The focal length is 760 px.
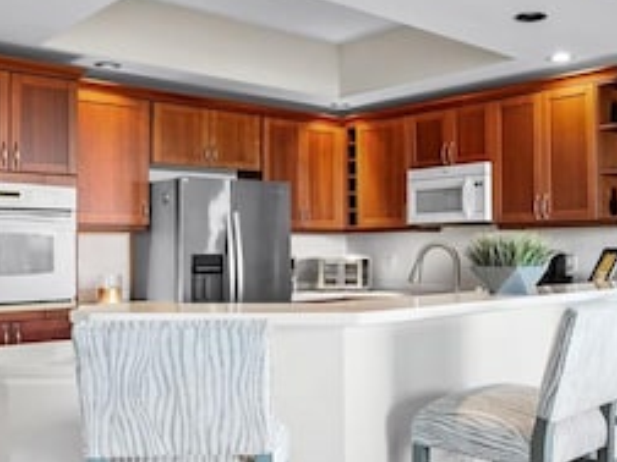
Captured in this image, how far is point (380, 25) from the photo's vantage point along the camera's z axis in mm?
4973

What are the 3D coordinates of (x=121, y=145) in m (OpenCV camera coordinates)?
(-1.14, -0.53, 4.87)

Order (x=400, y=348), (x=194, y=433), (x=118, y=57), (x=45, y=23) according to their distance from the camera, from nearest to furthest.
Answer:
(x=194, y=433) < (x=400, y=348) < (x=45, y=23) < (x=118, y=57)

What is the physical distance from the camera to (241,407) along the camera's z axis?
5.57ft

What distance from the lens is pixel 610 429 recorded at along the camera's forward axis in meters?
2.24

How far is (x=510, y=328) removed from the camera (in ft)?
9.20

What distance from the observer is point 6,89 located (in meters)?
4.23

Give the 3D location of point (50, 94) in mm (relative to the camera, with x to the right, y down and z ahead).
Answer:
(-1411, -756, 4383)

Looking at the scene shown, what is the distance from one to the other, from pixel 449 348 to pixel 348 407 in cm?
51

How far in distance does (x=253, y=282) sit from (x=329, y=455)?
2.71m

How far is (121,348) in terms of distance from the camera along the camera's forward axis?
1689 mm

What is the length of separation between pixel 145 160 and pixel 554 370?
3.54 meters

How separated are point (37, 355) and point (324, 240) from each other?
3953 millimetres

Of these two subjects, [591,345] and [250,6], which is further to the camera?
[250,6]

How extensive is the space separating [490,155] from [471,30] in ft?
4.10

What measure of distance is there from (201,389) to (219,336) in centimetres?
13

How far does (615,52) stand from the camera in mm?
4153

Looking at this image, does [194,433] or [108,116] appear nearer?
[194,433]

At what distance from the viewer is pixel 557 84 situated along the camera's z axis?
14.9 ft

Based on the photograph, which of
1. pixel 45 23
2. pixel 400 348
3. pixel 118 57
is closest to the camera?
pixel 400 348

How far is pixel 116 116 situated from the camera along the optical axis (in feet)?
16.0

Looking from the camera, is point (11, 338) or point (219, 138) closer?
point (11, 338)

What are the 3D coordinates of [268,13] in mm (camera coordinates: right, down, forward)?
(-230, -1337, 4737)
